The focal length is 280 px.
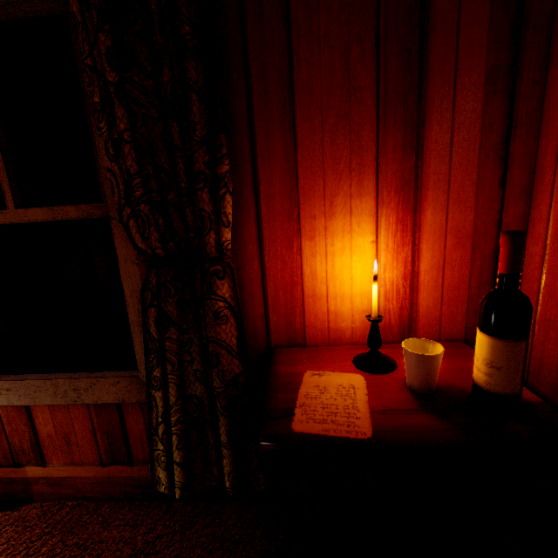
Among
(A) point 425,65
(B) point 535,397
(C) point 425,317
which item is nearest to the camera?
(B) point 535,397

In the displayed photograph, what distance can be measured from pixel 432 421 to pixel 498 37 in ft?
4.08

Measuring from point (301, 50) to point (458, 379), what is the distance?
1.22 metres

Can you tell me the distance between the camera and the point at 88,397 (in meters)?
1.26

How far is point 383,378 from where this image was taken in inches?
36.4

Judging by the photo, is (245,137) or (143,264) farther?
(143,264)

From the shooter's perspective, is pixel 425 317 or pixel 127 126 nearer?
pixel 127 126

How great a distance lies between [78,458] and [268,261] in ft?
4.54

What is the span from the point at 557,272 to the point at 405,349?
2.04 feet

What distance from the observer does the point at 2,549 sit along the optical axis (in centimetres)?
125

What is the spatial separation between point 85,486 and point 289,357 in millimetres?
1318

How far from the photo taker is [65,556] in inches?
47.4

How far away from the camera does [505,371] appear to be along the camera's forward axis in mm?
711

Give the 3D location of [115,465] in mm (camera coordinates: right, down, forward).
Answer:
(-815, 928, 1391)

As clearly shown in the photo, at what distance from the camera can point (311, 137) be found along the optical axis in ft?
3.36

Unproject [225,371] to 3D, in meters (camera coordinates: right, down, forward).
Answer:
(-0.20, 0.35, 1.05)

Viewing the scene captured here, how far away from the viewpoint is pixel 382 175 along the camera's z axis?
1042 mm

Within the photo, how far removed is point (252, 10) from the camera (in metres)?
0.95

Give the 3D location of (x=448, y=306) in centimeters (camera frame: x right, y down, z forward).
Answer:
(69, 11, 114)

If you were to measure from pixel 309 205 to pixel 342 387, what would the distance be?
663 mm

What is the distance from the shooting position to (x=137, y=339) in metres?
1.21

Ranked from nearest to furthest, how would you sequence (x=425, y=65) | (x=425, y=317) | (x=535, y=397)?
(x=535, y=397)
(x=425, y=65)
(x=425, y=317)

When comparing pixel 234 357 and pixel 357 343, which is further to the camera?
pixel 357 343
